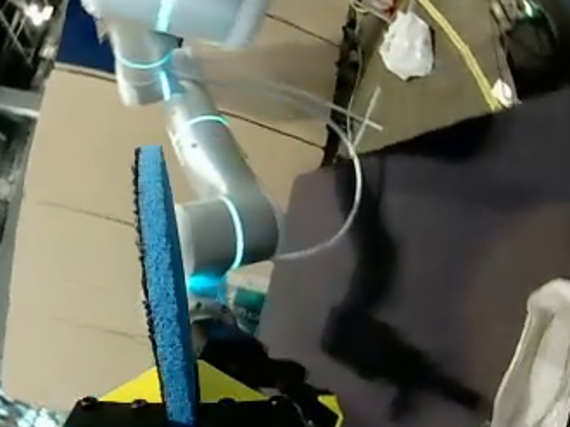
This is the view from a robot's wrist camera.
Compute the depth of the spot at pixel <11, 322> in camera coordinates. 1.82 m.
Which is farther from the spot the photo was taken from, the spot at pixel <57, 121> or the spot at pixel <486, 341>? The spot at pixel <57, 121>.
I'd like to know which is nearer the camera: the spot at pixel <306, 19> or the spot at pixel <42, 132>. The spot at pixel <42, 132>.
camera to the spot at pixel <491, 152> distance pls 0.47 m.
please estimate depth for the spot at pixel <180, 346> 0.08 m.
